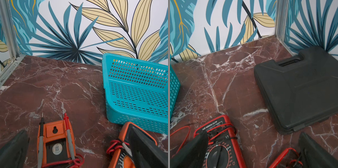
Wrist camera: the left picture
I need to move sideways to line up with the orange multimeter located at [56, 144], and the move is 4.8 cm to the left.
The remaining forward travel before the fingers are even with the orange multimeter located at [56, 144] is 7.6 cm.
To line the gripper up with the orange multimeter located at [56, 144] in its own frame, it must move 14.2 cm down.
